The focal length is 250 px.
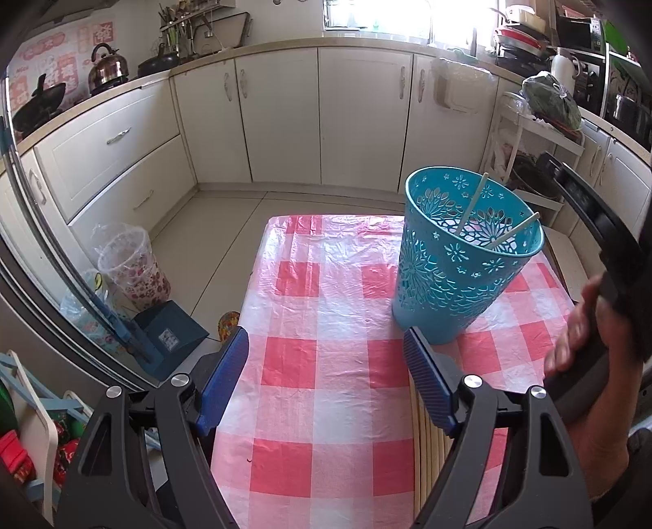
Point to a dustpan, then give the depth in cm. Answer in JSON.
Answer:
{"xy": [171, 334], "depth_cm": 69.5}

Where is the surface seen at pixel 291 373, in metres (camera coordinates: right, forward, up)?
(-0.033, 0.234, -0.110)

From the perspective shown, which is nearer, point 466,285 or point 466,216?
point 466,285

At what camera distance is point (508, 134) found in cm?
64.7

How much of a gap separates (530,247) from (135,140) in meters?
1.263

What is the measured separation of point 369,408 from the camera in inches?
8.19

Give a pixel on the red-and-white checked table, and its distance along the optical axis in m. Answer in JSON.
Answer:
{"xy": [326, 366], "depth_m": 0.240}

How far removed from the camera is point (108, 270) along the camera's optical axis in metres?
0.560

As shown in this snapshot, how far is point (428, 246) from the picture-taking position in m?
0.171

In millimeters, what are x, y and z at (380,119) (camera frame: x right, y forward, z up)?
(231, 879, 588)

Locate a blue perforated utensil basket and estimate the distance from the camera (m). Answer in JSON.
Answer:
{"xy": [463, 256], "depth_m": 0.151}

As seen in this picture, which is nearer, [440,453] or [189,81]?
[440,453]

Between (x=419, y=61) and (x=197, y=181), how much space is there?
1280 millimetres

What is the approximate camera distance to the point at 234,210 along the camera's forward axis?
117.8 cm

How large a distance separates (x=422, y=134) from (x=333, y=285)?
0.895 meters

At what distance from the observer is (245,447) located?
0.176 metres

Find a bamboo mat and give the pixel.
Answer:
(428, 468)

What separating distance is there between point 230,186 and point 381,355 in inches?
50.33

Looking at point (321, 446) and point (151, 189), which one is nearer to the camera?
point (321, 446)

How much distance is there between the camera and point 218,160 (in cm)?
114.6

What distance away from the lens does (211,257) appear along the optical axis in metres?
0.964
